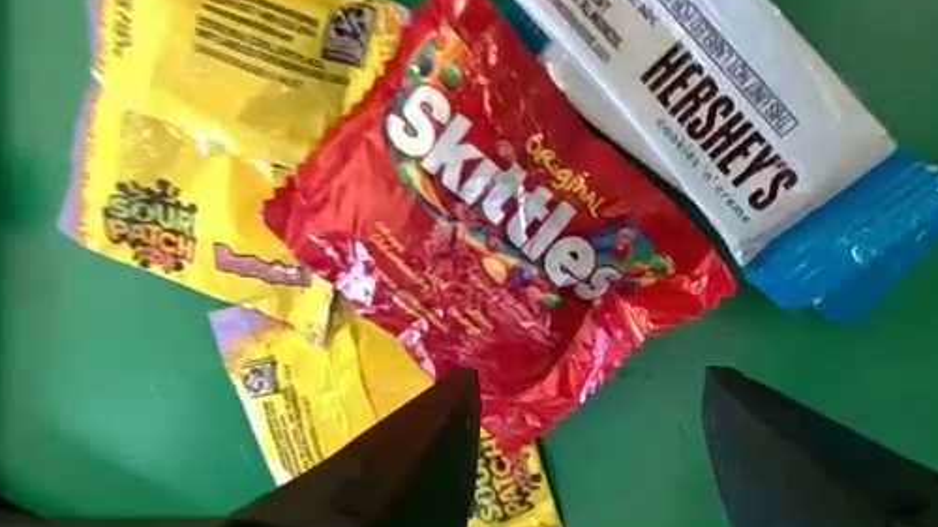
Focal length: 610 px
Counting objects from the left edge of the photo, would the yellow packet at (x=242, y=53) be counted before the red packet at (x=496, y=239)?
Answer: Yes.
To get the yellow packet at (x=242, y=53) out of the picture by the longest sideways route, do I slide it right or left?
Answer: Right.
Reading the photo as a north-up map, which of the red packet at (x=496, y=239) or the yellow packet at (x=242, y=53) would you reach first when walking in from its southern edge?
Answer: The red packet.
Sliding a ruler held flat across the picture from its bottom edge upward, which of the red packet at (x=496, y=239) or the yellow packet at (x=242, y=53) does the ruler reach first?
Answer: The red packet.
